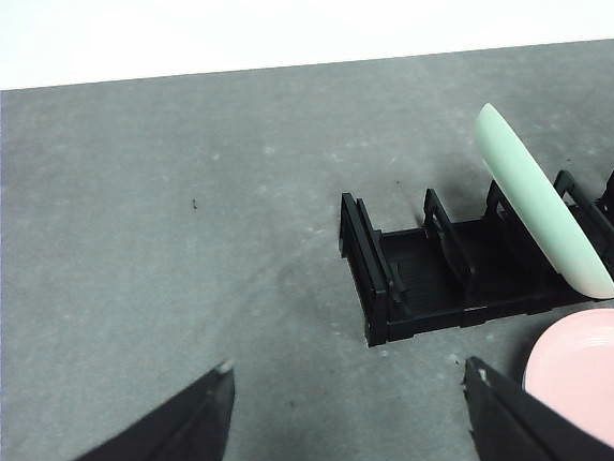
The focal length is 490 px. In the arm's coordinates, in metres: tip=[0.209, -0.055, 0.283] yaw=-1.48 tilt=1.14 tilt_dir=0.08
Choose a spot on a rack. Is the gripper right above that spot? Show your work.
Rack: pixel (430, 268)
Where the gripper would land: below the image
Offset right in the image ≈ 0.083 m
Offset up in the image ≈ 0.268 m
Image right, in the arm's axes = (cos(yaw), sin(yaw)) = (cos(-1.48), sin(-1.48)) = (0.091, -0.996)
Image up, in the arm's axes = (-sin(yaw), cos(yaw)) = (0.996, 0.091)
Move = offset right × image right + offset up × image up = 0.083 × (0.091, -0.996) + 0.268 × (0.996, 0.091) = (0.274, -0.058) m
Goal = tip + move = (0.209, -0.055) + (0.274, -0.058) = (0.483, -0.113) m
Distance to move = √(0.274² + (-0.058)²) = 0.280 m
Lined up (within 0.02 m)? 0.280 ≥ 0.02, so no
